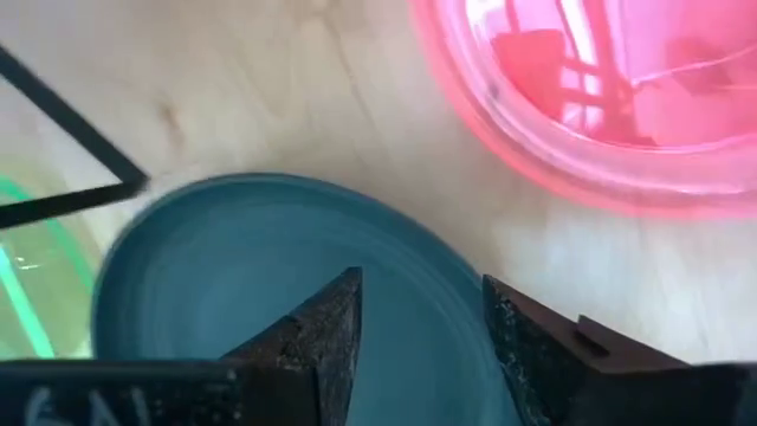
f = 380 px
The translucent pink-red round plate seen at (600, 88) lands on which side, right or left, if the image is flipped top-to-bottom?

right

On a centred gripper, which side is a bumper pad against the translucent pink-red round plate seen at (600, 88) least needed, left or right?

left

